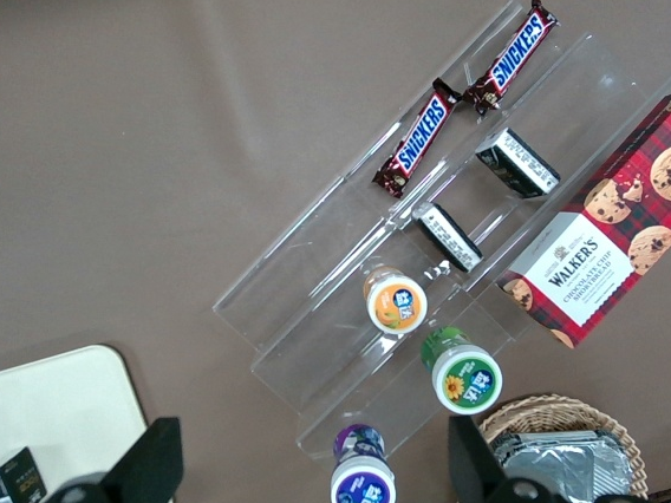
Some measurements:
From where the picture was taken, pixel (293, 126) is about 56.0 cm away.
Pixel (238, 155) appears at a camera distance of 56.2 cm.
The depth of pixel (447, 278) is 55.3 cm.
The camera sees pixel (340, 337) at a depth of 57.4 cm.
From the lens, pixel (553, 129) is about 55.7 cm away.
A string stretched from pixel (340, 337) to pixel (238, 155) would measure 25.1 cm.
